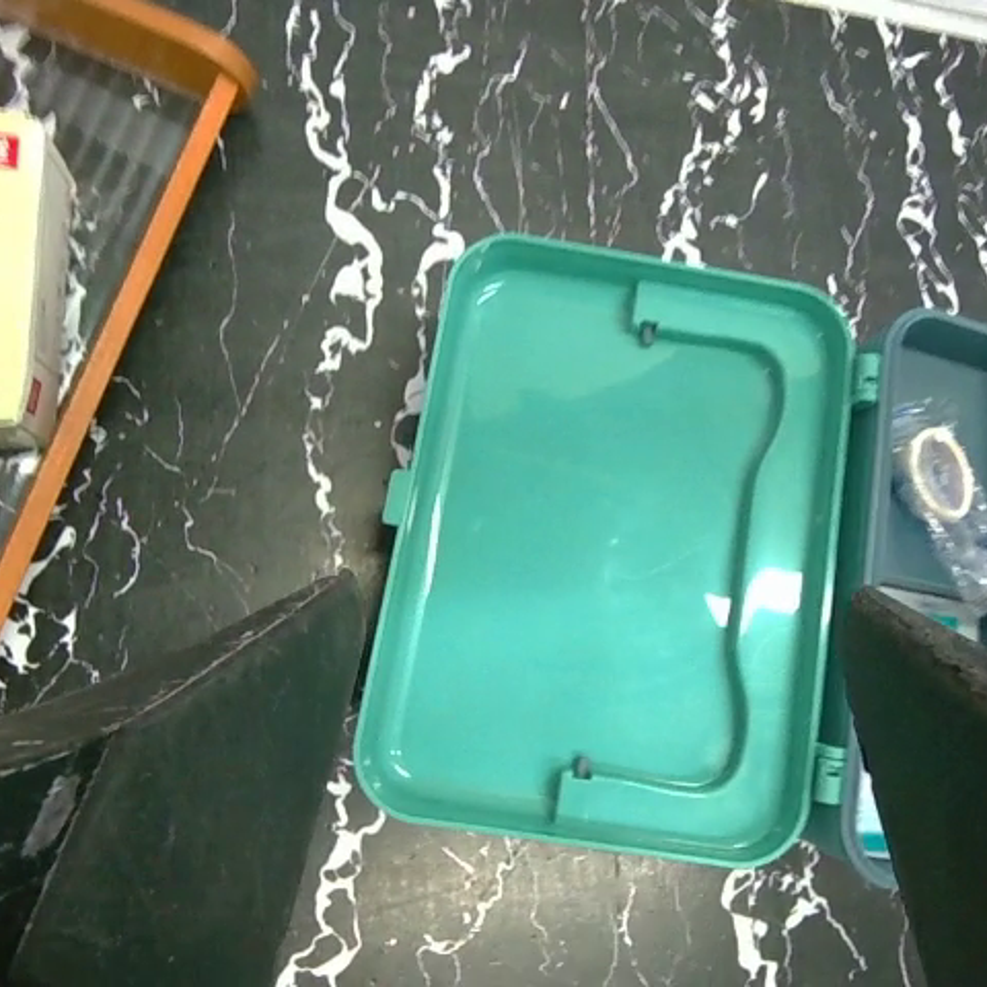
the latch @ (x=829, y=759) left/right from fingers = right by 8 centimeters
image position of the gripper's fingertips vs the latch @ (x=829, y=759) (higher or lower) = higher
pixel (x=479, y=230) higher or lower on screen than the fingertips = higher
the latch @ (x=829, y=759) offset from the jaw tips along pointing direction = 3 centimeters
